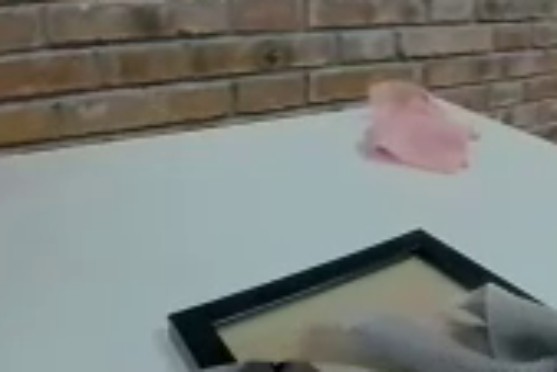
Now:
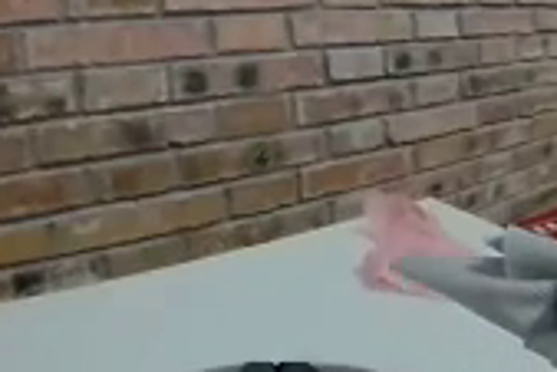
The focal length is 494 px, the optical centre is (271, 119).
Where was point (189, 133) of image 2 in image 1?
[199, 24]
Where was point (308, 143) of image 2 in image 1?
[318, 46]
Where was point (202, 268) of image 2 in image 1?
[203, 136]
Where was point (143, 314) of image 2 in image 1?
[140, 168]
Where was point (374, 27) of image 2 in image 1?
out of view
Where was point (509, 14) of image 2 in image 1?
out of view
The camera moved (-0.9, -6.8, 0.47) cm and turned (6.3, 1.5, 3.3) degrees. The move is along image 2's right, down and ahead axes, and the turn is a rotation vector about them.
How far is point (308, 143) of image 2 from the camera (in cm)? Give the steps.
Match in image 1: (318, 46)
Lens distortion: small
Without the rotation = (318, 46) rotated by (-6.3, -1.5, -3.3) degrees = (302, 99)
Shift in y = 99 − 143 = -44 px
Pixels from centre = 99 − 119 = -20 px
Depth = (focal length × move down − pixels from centre × move ahead) ÷ shift = (494 × (-6.8) − (-20) × 0.47) ÷ (-44) = (-3359.2 − (-9.4)) ÷ (-44) = -3349.8 ÷ (-44) = 76.1 cm
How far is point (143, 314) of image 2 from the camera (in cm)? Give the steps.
Match in image 1: (140, 168)
Lens distortion: too large to triangulate
Depth by eye ≈ 37.2 cm
